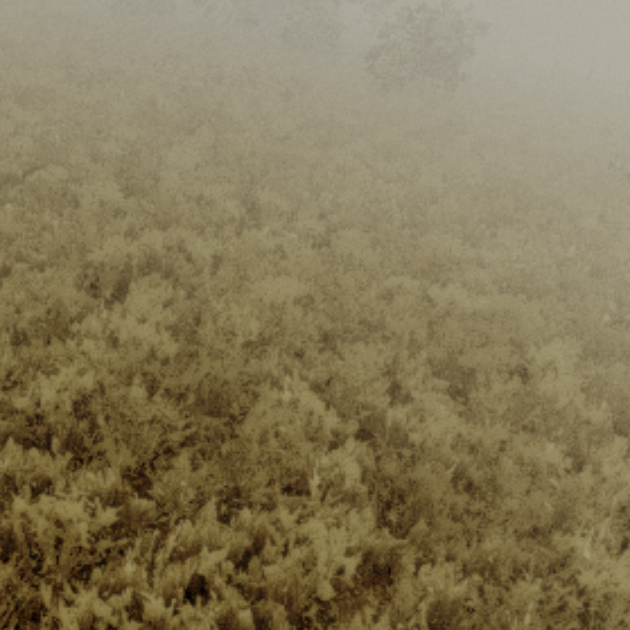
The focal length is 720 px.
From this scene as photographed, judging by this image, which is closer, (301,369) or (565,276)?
(301,369)

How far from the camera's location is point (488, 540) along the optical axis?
494 centimetres

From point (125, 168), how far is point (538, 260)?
6261 mm

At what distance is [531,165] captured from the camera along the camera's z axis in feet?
55.6

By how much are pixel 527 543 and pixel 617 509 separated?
3.99ft

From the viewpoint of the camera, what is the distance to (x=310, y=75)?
25.4 metres

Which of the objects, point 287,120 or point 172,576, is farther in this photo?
point 287,120

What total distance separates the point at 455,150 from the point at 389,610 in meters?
14.3

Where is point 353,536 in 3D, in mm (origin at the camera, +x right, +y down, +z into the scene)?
(213, 1444, 4857)

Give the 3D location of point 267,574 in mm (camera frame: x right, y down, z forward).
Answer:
(-300, 1509, 4229)

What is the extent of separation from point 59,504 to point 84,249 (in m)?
4.44

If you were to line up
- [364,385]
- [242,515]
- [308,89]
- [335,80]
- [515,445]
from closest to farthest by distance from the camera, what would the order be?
[242,515]
[515,445]
[364,385]
[308,89]
[335,80]

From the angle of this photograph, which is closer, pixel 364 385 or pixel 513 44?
pixel 364 385

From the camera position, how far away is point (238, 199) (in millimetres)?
10541

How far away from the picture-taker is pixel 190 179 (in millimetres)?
11097

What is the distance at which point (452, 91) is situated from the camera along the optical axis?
86.6 ft

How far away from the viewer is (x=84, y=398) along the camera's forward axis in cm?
539

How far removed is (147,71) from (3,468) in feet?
59.3

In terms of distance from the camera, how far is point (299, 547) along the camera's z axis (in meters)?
4.55

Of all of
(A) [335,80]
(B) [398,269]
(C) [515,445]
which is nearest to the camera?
(C) [515,445]

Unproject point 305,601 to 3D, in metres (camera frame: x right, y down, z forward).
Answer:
(-0.08, 1.69, 4.34)

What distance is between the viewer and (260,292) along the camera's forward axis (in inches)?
294

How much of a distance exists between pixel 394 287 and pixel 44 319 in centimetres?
435
